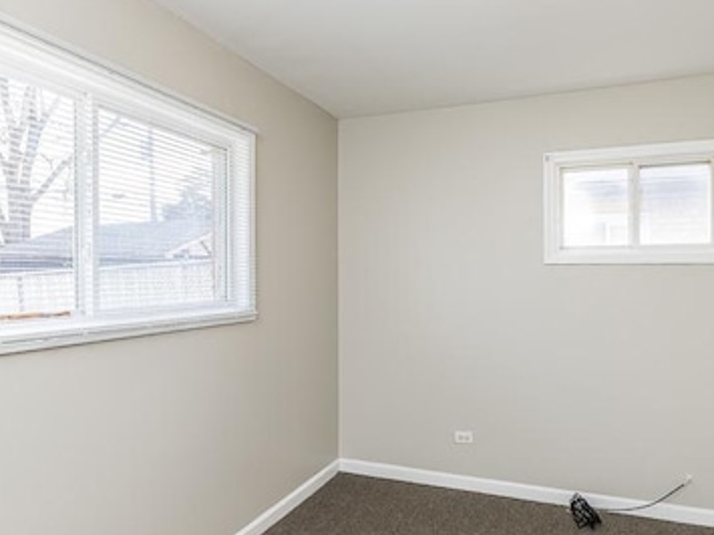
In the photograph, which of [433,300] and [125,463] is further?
[433,300]

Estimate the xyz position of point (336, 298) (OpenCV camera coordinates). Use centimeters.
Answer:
(-14, 22, 385)

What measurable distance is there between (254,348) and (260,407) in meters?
0.33

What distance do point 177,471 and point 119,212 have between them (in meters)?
1.13

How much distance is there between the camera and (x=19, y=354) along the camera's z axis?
1.69 meters

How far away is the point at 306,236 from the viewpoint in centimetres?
347

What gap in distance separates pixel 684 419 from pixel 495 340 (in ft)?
3.62

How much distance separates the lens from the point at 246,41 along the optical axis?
8.54ft

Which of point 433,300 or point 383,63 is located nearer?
point 383,63

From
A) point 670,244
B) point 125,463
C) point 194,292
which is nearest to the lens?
point 125,463

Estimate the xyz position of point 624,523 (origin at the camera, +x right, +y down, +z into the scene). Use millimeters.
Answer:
(1476, 1418, 3035)

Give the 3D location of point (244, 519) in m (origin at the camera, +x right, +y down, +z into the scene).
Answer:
(-0.58, 1.29, 2.76)

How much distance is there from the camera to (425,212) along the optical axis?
366 centimetres

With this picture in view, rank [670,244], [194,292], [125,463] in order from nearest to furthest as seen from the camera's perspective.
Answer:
[125,463] < [194,292] < [670,244]

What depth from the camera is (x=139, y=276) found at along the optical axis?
2.26 m

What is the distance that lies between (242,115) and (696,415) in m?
2.96

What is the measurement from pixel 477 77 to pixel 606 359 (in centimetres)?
179

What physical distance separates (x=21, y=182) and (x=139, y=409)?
3.12 ft

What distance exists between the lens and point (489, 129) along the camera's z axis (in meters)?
3.50

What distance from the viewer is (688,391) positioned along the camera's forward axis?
3078mm

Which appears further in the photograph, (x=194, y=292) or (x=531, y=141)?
(x=531, y=141)

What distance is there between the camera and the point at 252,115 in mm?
2886

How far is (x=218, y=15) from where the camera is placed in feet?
7.70
